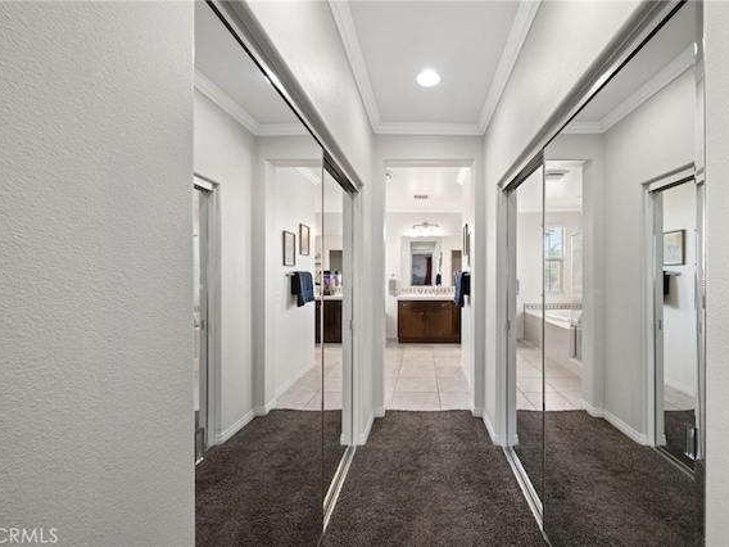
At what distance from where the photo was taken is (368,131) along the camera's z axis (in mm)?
3248

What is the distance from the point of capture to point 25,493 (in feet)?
1.48

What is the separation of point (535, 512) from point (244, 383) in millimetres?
1867

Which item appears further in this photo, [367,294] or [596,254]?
[367,294]

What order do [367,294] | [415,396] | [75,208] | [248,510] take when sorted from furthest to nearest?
[415,396], [367,294], [248,510], [75,208]

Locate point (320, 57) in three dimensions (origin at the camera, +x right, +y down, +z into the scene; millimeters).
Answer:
(-203, -999, 1743)

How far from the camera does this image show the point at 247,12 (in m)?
1.02

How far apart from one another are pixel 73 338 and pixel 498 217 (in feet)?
9.32

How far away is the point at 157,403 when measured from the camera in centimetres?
68

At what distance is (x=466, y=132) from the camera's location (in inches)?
138

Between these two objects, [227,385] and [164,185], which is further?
[227,385]

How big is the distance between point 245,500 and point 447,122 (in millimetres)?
3300

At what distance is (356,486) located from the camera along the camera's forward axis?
238 centimetres

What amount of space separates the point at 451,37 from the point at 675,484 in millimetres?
2374

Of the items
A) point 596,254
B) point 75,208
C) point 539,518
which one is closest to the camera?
point 75,208

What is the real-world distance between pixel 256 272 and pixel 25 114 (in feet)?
2.72

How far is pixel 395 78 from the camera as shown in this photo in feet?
8.94

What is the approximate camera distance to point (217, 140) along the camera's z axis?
98cm

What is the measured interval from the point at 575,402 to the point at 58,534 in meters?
1.74

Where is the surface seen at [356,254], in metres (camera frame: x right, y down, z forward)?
(-0.06, -0.14, 2.84)

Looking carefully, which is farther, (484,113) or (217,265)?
(484,113)

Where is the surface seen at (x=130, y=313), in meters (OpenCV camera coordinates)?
(-0.38, 0.07, 0.62)

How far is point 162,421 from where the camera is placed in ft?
2.29
